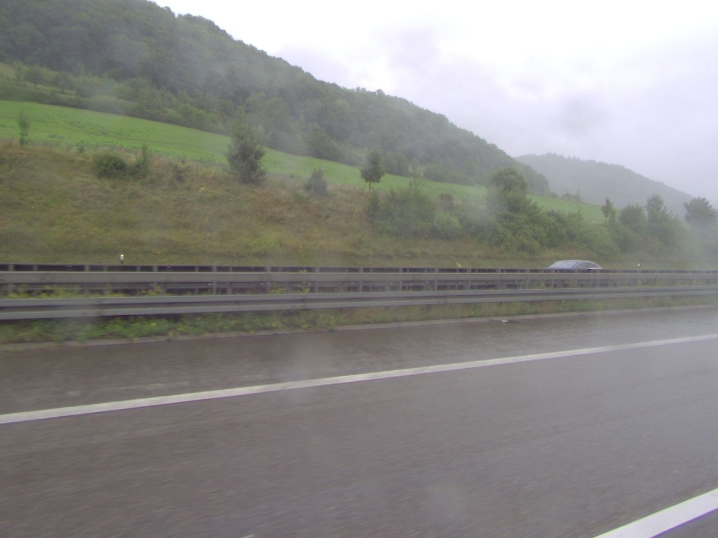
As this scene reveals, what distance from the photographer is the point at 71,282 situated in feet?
33.5

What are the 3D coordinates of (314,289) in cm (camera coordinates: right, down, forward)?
(-115, 49, 1351)

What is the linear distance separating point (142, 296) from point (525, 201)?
177 feet

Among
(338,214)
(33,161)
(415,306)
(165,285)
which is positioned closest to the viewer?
(165,285)

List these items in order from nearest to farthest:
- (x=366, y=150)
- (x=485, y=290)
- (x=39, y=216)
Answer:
(x=485, y=290), (x=39, y=216), (x=366, y=150)

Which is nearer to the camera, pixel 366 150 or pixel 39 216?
pixel 39 216

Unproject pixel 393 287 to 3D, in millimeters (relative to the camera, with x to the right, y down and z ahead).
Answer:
(901, 474, 14491)

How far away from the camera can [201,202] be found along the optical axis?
38792 mm

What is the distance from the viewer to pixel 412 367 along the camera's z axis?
7494 mm

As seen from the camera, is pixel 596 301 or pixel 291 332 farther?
pixel 596 301

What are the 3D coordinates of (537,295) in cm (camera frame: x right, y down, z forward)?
(498, 71, 1561)

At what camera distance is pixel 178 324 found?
9.53 meters

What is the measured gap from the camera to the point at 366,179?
53.1 m

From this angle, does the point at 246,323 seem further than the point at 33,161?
No

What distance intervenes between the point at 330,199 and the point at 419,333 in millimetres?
36068

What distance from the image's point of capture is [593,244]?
6121 cm

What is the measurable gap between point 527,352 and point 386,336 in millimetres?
3995

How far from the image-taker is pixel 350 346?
11.8 m

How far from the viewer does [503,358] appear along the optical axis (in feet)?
28.3

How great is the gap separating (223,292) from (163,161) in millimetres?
36439

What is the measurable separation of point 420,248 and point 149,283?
35.4 meters

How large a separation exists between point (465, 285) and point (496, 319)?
132cm

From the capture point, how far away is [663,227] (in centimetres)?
7500
